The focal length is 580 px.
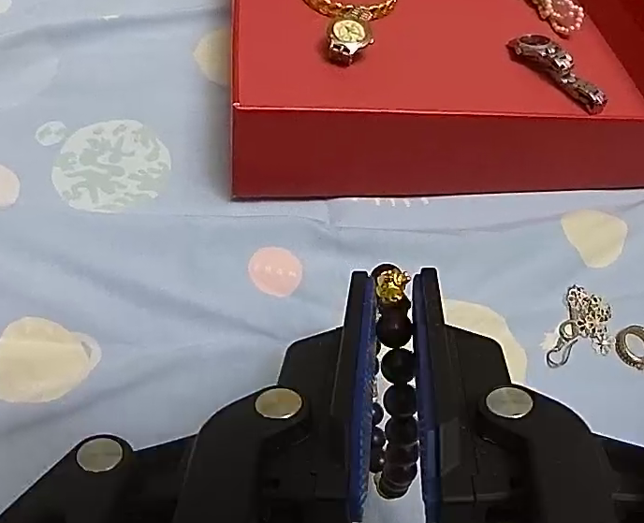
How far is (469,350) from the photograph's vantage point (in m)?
0.10

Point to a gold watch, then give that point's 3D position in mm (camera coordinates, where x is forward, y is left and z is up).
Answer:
(349, 34), at (266, -12, 109)

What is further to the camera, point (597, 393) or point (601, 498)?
point (597, 393)

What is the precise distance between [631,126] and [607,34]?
0.491ft

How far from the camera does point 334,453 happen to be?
0.250 ft

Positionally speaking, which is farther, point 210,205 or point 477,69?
point 477,69

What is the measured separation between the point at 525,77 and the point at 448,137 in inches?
4.72

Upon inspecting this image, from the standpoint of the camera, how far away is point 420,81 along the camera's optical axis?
275 millimetres

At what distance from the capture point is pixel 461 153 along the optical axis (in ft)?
0.70

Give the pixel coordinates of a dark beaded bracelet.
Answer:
[397, 390]

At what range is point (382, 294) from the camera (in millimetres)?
121

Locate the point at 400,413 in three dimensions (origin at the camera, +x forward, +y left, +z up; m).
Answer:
(0.116, -0.015, -0.031)

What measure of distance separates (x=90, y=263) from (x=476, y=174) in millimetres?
153

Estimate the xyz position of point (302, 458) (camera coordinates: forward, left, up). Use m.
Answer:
(0.076, 0.003, -0.027)

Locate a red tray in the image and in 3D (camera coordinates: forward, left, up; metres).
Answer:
(472, 156), at (0.216, -0.058, 0.040)

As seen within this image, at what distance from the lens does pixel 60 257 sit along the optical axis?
0.20 meters

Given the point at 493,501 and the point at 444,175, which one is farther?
the point at 444,175

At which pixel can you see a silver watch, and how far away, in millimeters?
(561, 72), 280 millimeters

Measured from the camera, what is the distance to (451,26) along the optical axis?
0.30 m

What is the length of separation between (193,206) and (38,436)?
4.14 inches

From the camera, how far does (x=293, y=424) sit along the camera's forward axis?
78 mm
